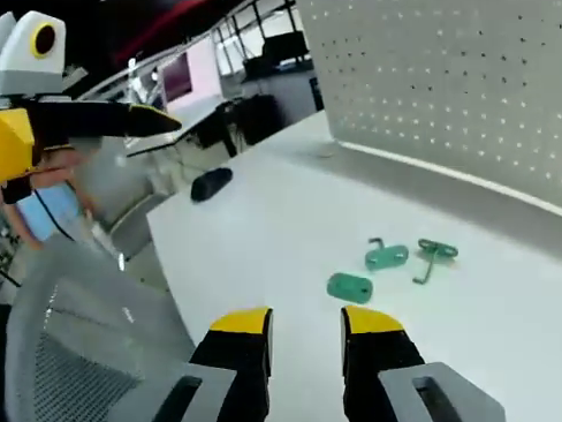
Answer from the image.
Query: depth from camera for the surface at 229,284
[mm]
Result: Depth: 273 mm.
Query: Let me know the depth of the clip near 386,255. [mm]
Result: Close to 215 mm.
Query: How far back is the white table near 268,245 relative to the bent hook near 433,254, as seen by the camera? [mm]
Result: 101 mm, approximately.
Query: how about the black mouse near 211,183, is it farther than 230 mm from the camera
Result: Yes
Query: Depth to the white perforated mounting plate near 486,60, please. [mm]
Result: About 154 mm from the camera.
Query: Find the depth of the small block near 350,285. [mm]
Result: About 212 mm from the camera.
Query: How far is it from the small block near 350,285 over to the black mouse near 211,183? [mm]
Result: approx 339 mm
